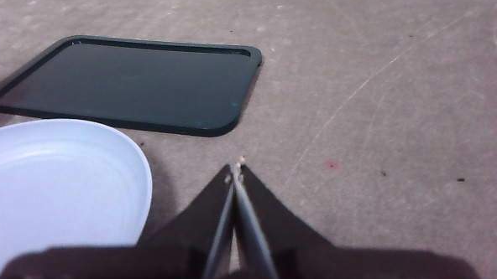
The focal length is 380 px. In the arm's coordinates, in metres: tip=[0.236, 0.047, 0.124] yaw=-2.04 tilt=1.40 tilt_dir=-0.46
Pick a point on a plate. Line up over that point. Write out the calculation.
Plate: pixel (55, 182)
Where the gripper would land: below the picture
Offset right in the picture ≈ -0.144 m
Offset up in the picture ≈ 0.131 m
Picture right, in the arm's axes = (cos(yaw), sin(yaw)) = (cos(-2.04), sin(-2.04)) = (-0.452, -0.892)
Picture up, in the arm's axes = (-sin(yaw), cos(yaw)) = (0.892, -0.452)
Move = offset right × picture right + offset up × picture up = -0.144 × (-0.452, -0.892) + 0.131 × (0.892, -0.452) = (0.182, 0.069) m
Target = tip + move = (0.236, 0.047) + (0.182, 0.069) = (0.418, 0.116) m
Length of the move = √(0.182² + 0.069²) = 0.195 m
Lined up already (within 0.02 m)? 0.195 ≥ 0.02, so no
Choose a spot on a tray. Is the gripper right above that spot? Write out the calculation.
Tray: pixel (186, 89)
Where the gripper would land: below the picture
Offset right in the picture ≈ -0.054 m
Offset up in the picture ≈ 0.245 m
Picture right, in the arm's axes = (cos(yaw), sin(yaw)) = (cos(-2.04), sin(-2.04)) = (-0.452, -0.892)
Picture up, in the arm's axes = (-sin(yaw), cos(yaw)) = (0.892, -0.452)
Move = offset right × picture right + offset up × picture up = -0.054 × (-0.452, -0.892) + 0.245 × (0.892, -0.452) = (0.243, -0.063) m
Target = tip + move = (0.236, 0.047) + (0.243, -0.063) = (0.479, -0.016) m
Length of the move = √(0.243² + (-0.063)²) = 0.251 m
Lined up (within 0.02 m)? 0.251 ≥ 0.02, so no
